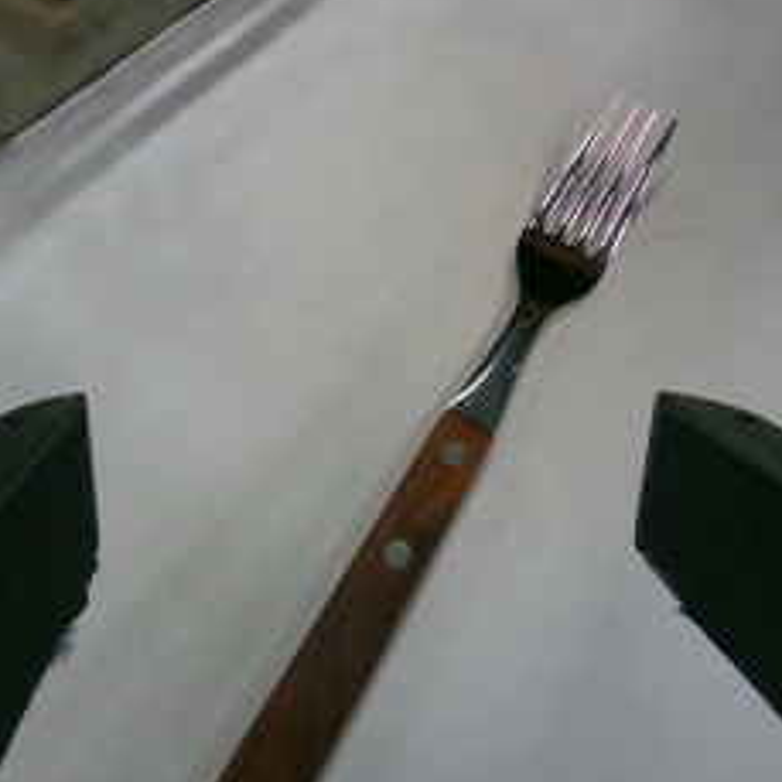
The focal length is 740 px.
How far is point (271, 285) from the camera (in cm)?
19.1
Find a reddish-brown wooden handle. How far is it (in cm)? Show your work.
Position in the image: (288, 742)
Opposite edges: (332, 598), (390, 633)
Apparent size = sqrt((390 - 332)^2 + (633 - 598)^2) = 68 px
Actual size ≈ 1.4 cm
Depth = focal length * actual size / apparent size = 740 * 1.4 / 68 = 15.2 cm
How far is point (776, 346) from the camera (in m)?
0.198
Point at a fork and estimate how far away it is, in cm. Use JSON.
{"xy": [575, 230], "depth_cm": 20.6}
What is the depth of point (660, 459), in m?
0.094
